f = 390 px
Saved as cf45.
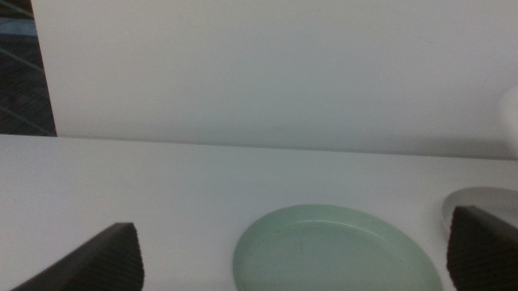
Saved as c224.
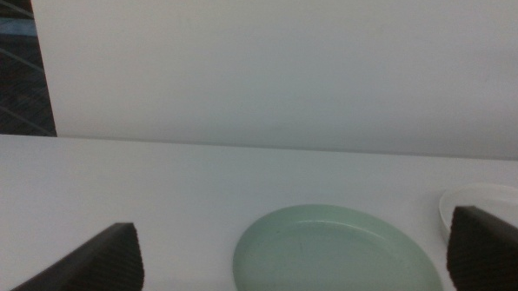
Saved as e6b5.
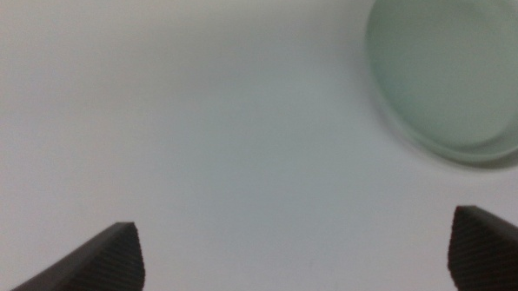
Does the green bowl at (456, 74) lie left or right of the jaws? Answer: right
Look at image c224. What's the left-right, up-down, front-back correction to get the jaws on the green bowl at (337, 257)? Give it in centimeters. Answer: right 5.3 / down 16.9 / forward 21.5
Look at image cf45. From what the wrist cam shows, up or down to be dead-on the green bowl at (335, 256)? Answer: down
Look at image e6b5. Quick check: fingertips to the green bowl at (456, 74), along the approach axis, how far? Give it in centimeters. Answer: 30.0
